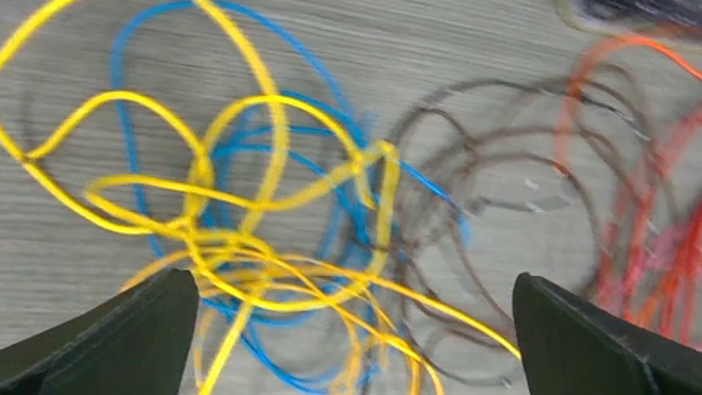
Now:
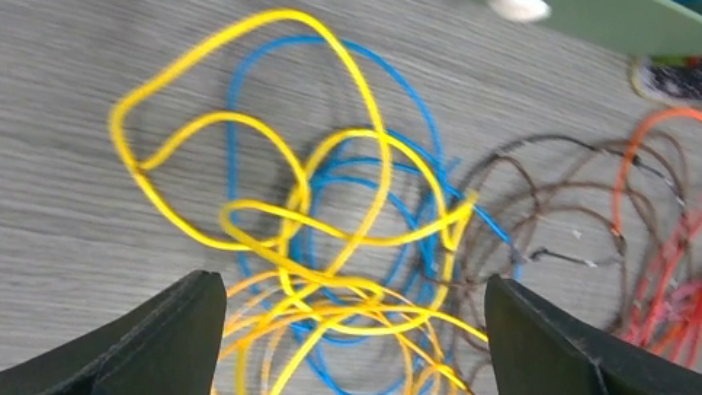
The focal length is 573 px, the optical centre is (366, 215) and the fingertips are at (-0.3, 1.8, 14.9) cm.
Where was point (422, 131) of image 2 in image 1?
[330, 90]
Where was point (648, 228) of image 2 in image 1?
[614, 170]
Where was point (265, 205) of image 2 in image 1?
[159, 181]
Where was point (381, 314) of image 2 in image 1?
[316, 288]
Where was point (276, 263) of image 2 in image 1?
[187, 243]
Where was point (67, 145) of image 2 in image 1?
out of view
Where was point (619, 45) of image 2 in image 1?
out of view
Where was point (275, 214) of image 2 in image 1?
[174, 190]
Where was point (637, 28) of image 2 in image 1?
out of view
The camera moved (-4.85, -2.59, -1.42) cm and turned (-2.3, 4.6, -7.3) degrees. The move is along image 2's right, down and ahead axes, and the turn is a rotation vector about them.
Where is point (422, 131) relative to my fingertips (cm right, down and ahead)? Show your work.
Match in image 1: (330, 90)
Lens distortion: small
Without the rotation = (330, 90) rotated by (2.3, -4.6, 7.3) degrees = (301, 58)
Parallax in x = 301 − 422 = -121 px
Pixels from centre = 301 − 366 = -65 px
Depth = (focal length × move right − pixels from centre × move ahead) / parallax = (573 × (-4.85) − (-65) × (-1.42)) / (-121) = (-2779.05 − 92.3) / (-121) = -2871.35 / (-121) = 23.7 cm
Right of the camera = (x − centre x) × depth / focal length = (422 − 366) × 23.7 / 573 = 2.3 cm
Down from the camera = (y − centre y) × depth / focal length = (131 − 215) × 23.7 / 573 = -3.5 cm
Offset = (right, down, depth) − fingertips = (2.3, -3.5, 23.7) − (-0.3, 1.8, 14.9) = (2.6, -5.3, 8.8) cm
Between the fingers? no
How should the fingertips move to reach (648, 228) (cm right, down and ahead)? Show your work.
Match in image 1: (614, 170)
Lens distortion: small
Without the rotation = (614, 170) rotated by (2.3, -4.6, 7.3) degrees = (567, 177)
Parallax in x = 567 − 648 = -81 px
Pixels from centre = 567 − 366 = 201 px
Depth = (focal length × move right − pixels from centre × move ahead) / parallax = (573 × (-4.85) − 201 × (-1.42)) / (-81) = (-2779.05 − (-285.42)) / (-81) = -2493.63 / (-81) = 30.8 cm
Right of the camera ≈ 15.4 cm
Down from the camera ≈ 0.7 cm
Offset = (right, down, depth) − fingertips = (15.4, 0.7, 30.8) − (-0.3, 1.8, 14.9) = (15.7, -1.1, 15.9) cm
Between the fingers? no
